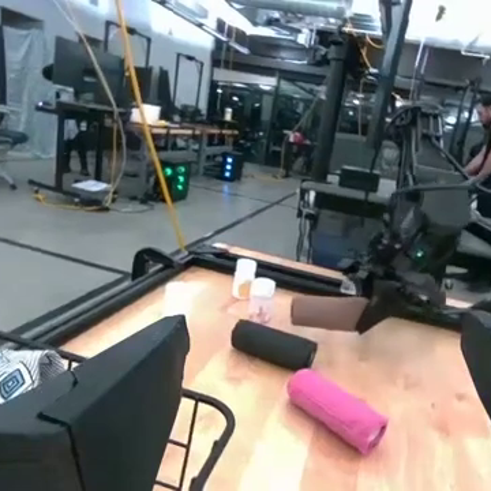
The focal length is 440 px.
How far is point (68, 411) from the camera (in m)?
0.06
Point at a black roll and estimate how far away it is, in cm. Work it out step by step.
Pixel: (287, 349)
Edge pixels: (232, 332), (312, 359)
Size in the image = √((312 - 232)² + (359 - 332)²) = 84 px
Physical size ≈ 10.5 cm
Depth = focal length × physical size / size in the image = 440 × 10.5 / 84 = 55.0 cm
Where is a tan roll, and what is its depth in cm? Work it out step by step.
Pixel: (329, 313)
Edge pixels: (291, 312), (360, 314)
Size in the image = √((360 - 291)² + (314 - 312)²) = 69 px
Physical size ≈ 9.6 cm
Depth = focal length × physical size / size in the image = 440 × 9.6 / 69 = 61.2 cm
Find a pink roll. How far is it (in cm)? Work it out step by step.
Pixel: (351, 418)
Edge pixels: (292, 376), (379, 439)
Size in the image = √((379 - 292)² + (439 - 376)²) = 107 px
Physical size ≈ 10.6 cm
Depth = focal length × physical size / size in the image = 440 × 10.6 / 107 = 43.6 cm
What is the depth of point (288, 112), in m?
5.53
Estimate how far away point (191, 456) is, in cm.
37.7
